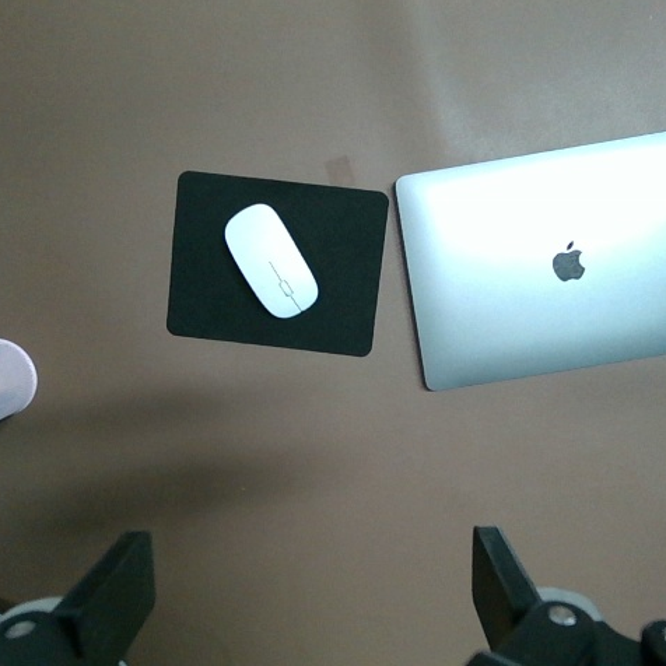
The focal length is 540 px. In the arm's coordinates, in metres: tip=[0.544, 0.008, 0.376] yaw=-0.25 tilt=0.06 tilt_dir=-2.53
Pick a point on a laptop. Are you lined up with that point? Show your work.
Laptop: at (567, 259)
Spot straight below the gripper: (353, 348)
Gap right in the picture ≈ 0.207 m
Gap up in the picture ≈ 0.084 m
Picture right, in the arm's axes = (cos(yaw), sin(yaw)) = (cos(-0.25), sin(-0.25)) = (0.969, -0.247)
Picture up, in the arm's axes = (-sin(yaw), cos(yaw)) = (0.247, 0.969)
Move = gap right × picture right + gap up × picture up = 0.207 × (0.969, -0.247) + 0.084 × (0.247, 0.969) = (0.221, 0.030) m
Goal = tip + move = (0.544, 0.008) + (0.221, 0.030) = (0.765, 0.038) m
Distance to move = √(0.221² + 0.030²) = 0.223 m
Lined up (within 0.02 m)? 0.223 ≥ 0.02, so no
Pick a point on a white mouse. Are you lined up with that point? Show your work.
White mouse: at (266, 253)
Spot straight below the gripper: (353, 348)
Gap right in the picture ≈ -0.079 m
Gap up in the picture ≈ 0.095 m
Picture right, in the arm's axes = (cos(yaw), sin(yaw)) = (cos(-0.25), sin(-0.25)) = (0.969, -0.247)
Picture up, in the arm's axes = (-sin(yaw), cos(yaw)) = (0.247, 0.969)
Move = gap right × picture right + gap up × picture up = -0.079 × (0.969, -0.247) + 0.095 × (0.247, 0.969) = (-0.053, 0.112) m
Goal = tip + move = (0.544, 0.008) + (-0.053, 0.112) = (0.491, 0.120) m
Distance to move = √((-0.053)² + 0.112²) = 0.124 m
Lined up (within 0.02 m)? 0.124 ≥ 0.02, so no
